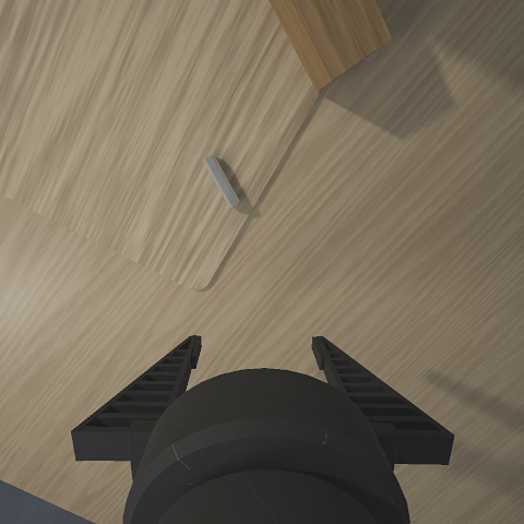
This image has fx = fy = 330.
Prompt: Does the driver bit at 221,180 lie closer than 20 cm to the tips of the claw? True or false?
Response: true

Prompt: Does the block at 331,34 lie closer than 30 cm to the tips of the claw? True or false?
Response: true

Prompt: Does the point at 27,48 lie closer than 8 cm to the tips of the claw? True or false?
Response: false

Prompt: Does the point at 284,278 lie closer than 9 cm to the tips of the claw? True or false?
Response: true

